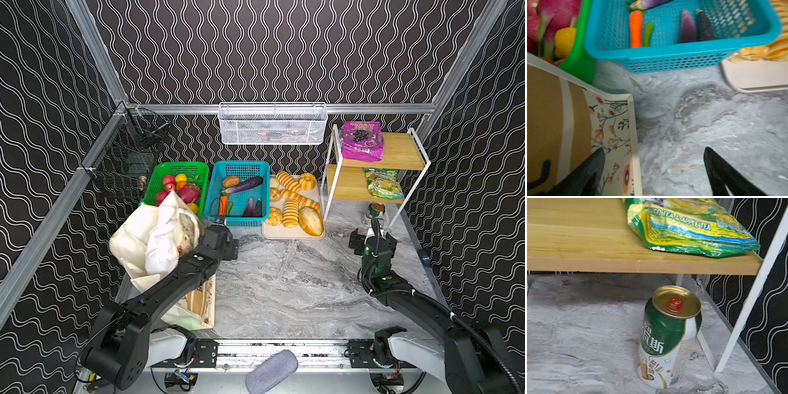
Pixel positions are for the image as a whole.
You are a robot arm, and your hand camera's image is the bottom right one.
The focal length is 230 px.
At full length, the green-and-white drink can located at (667, 340) measures close to 12 cm.
The real width of the green-and-white drink can located at (667, 340) is roughly 6 cm.
The Euclidean distance from the green-and-yellow snack packet located at (687, 218) to the green-and-white drink can located at (667, 340) measures 11 cm.
The green-and-white drink can located at (667, 340) has a depth from the camera of 24 cm.
